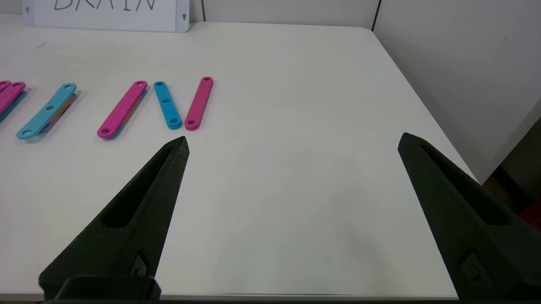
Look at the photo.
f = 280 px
**Question:** Is pixel (x=169, y=254) more in the foreground than pixel (x=32, y=75)? Format: JSON
**Answer:** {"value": true}

**Question:** How far does the camera sit from pixel (x=406, y=86) (cm)? No need to be exact. Format: JSON
**Answer:** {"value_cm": 45}

**Question:** Can you estimate how far pixel (x=169, y=254) is from pixel (x=107, y=69) (cm)? No need to be exact. Format: JSON
**Answer:** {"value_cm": 38}

**Question:** What is the depth value of pixel (x=343, y=183) (cm)? No need to be exact. Format: JSON
**Answer:** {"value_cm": 29}

**Question:** does the camera sit more than 20 cm from pixel (x=288, y=202)
Format: JSON
**Answer:** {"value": true}

